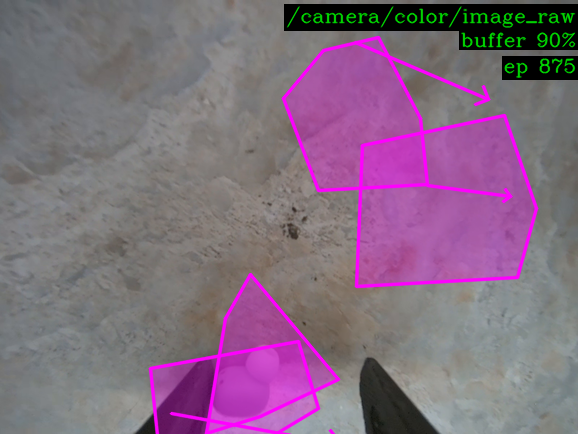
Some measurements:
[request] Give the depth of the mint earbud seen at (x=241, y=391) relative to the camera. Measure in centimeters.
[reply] About 8.5 cm from the camera.
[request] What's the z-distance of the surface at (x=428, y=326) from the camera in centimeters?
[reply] That's 10.3 cm.
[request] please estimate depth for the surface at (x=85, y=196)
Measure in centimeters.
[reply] It's 7.8 cm away.
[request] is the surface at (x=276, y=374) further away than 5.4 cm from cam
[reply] Yes
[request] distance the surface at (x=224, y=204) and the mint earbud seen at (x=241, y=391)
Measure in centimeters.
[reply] It's about 6.4 cm.
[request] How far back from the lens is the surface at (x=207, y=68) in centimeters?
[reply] 7.8 cm, roughly.
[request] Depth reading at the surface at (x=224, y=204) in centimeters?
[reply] About 8.4 cm.
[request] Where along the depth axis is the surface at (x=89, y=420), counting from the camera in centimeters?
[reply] Around 8.9 cm.
